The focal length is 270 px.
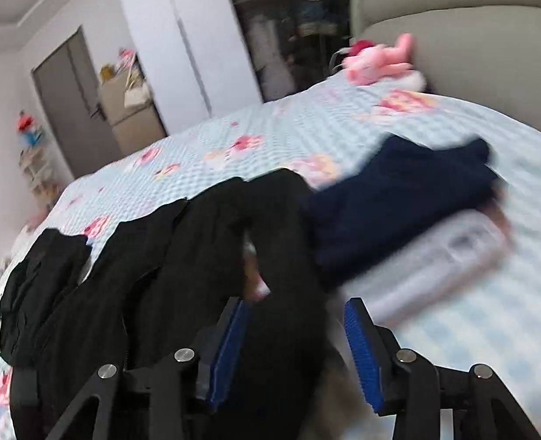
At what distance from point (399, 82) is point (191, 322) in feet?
2.470

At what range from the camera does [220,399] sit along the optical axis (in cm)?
6.4

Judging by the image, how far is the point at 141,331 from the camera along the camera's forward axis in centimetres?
31.7

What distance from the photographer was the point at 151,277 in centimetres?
40.6

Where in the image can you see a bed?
(447, 134)

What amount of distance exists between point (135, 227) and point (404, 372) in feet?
2.034

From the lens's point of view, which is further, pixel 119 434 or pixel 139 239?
pixel 139 239

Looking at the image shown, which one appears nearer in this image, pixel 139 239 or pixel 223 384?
pixel 223 384

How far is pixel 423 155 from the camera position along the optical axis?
0.215 meters

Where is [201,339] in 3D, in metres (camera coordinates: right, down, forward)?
(-0.024, 0.040, 0.083)

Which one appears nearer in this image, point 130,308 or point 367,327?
point 367,327

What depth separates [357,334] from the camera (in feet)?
0.277

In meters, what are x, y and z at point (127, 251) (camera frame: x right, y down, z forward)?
(-0.291, 0.059, 0.492)

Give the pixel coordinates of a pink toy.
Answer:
(377, 62)

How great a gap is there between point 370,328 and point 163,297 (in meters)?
0.339

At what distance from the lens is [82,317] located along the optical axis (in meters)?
0.363

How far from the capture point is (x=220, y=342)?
0.080 m

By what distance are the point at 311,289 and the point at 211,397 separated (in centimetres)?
15.6

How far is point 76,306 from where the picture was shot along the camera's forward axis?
1.283ft
